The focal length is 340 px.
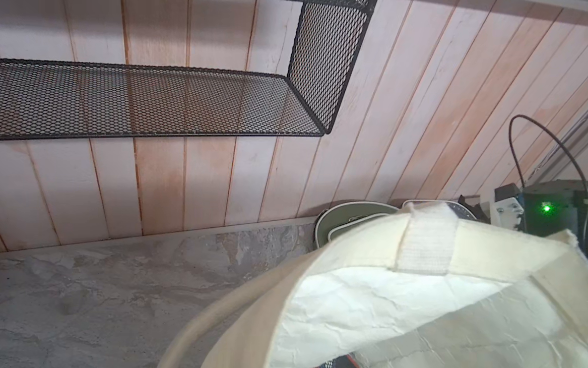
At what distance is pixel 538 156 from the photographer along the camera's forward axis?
799 mm

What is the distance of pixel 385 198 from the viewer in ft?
2.283

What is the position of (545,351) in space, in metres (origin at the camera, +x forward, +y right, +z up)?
(0.229, 0.163, -0.104)

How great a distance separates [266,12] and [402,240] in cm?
31.2

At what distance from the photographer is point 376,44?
0.481 m

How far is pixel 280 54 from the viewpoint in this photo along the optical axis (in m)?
0.434

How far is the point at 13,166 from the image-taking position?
0.377 metres

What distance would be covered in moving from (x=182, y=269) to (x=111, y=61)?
26.3cm

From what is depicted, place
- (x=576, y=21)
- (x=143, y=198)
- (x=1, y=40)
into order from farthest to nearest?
(x=576, y=21) > (x=143, y=198) > (x=1, y=40)

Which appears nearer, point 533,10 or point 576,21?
point 533,10

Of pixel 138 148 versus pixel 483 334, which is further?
pixel 138 148

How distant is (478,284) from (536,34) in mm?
528

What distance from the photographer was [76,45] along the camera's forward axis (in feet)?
1.103

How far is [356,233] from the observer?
17.1cm

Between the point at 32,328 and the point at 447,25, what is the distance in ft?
2.107

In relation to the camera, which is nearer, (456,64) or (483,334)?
(483,334)

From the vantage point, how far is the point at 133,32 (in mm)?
352

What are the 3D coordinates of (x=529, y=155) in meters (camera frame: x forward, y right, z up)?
(0.782, 0.491, 0.051)

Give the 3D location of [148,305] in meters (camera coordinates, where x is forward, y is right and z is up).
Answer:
(0.416, -0.194, -0.150)

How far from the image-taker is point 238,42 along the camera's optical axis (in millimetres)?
403

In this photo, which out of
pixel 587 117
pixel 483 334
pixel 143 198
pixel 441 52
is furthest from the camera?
pixel 587 117

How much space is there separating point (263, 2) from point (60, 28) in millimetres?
207

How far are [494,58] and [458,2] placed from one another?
0.430 feet
